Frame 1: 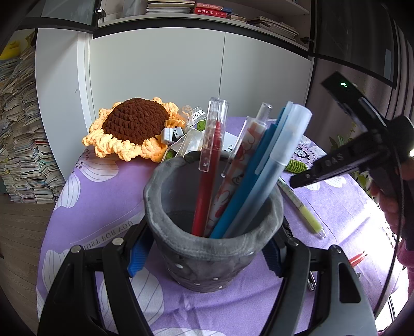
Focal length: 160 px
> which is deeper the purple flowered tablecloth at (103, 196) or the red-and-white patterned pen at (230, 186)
purple flowered tablecloth
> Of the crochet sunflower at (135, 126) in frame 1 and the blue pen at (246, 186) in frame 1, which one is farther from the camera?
crochet sunflower
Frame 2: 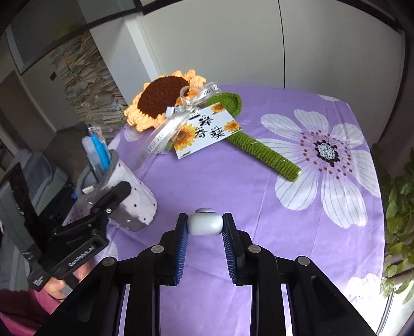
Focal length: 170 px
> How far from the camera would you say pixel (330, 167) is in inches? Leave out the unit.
8.0
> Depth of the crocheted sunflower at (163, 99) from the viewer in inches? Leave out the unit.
12.4
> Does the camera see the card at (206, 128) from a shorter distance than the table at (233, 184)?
no
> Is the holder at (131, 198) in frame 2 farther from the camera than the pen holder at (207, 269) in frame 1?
yes
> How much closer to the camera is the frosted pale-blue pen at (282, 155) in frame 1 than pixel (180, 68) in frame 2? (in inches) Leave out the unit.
21.1
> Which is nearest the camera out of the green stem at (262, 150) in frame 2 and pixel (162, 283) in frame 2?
pixel (162, 283) in frame 2
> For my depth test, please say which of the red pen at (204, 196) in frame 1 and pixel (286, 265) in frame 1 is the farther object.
red pen at (204, 196) in frame 1
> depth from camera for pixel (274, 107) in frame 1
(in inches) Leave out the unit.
27.9
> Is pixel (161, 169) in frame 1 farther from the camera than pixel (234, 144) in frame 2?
no
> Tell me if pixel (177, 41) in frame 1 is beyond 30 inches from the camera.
no
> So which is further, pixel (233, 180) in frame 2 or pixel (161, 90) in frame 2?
pixel (161, 90) in frame 2
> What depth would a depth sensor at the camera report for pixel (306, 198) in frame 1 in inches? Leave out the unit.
8.2
